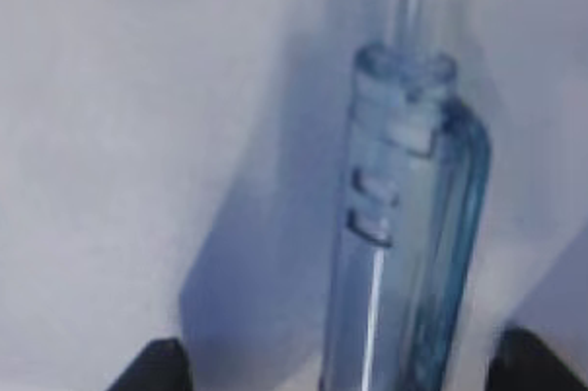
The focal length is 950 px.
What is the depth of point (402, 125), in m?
0.097
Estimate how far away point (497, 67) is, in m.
0.101
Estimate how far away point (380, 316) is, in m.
0.107
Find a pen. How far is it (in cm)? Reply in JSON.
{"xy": [417, 146], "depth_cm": 9.8}
